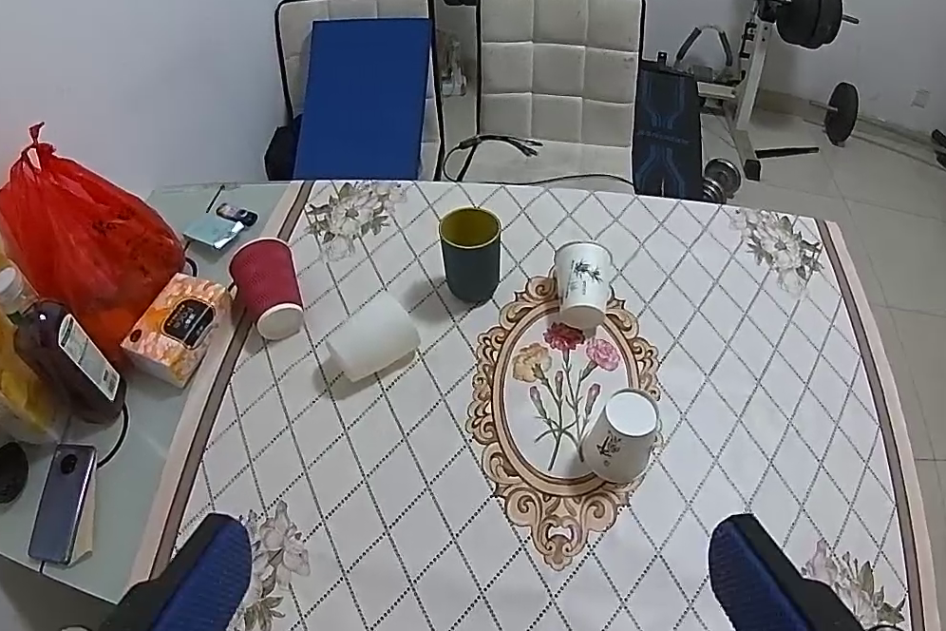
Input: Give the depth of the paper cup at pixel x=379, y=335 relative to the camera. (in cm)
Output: 65.1cm.
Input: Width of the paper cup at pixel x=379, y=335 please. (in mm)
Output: 68mm.
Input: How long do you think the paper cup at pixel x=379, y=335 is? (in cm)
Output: 9.9cm.
